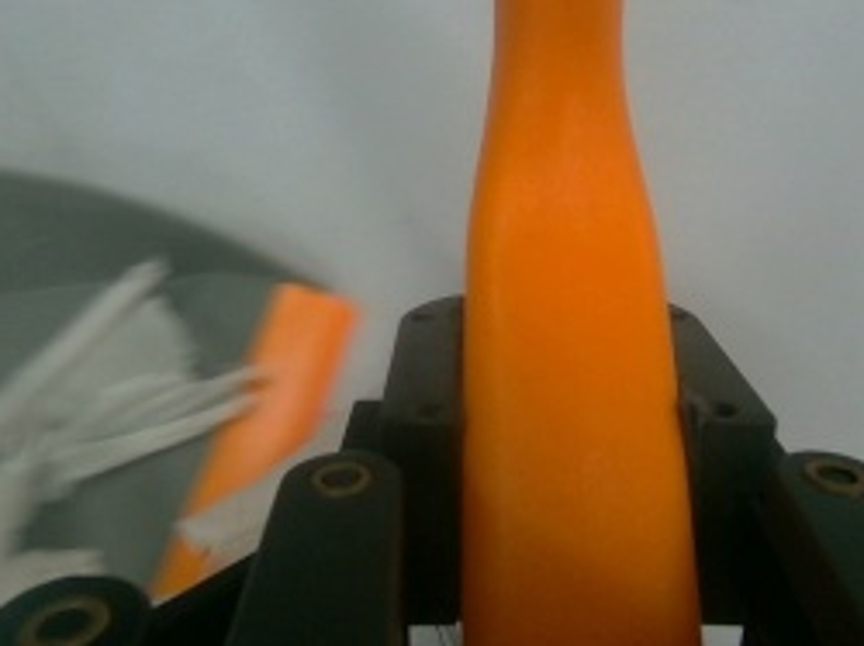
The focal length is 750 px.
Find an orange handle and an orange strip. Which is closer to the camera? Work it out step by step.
Orange handle: at (582, 613), depth ≈ 7.0 cm
Orange strip: at (305, 329), depth ≈ 15.7 cm
Depths: 7.0 < 15.7
Closer: orange handle
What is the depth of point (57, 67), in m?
0.20
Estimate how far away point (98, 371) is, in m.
0.16
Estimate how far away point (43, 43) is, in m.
0.20
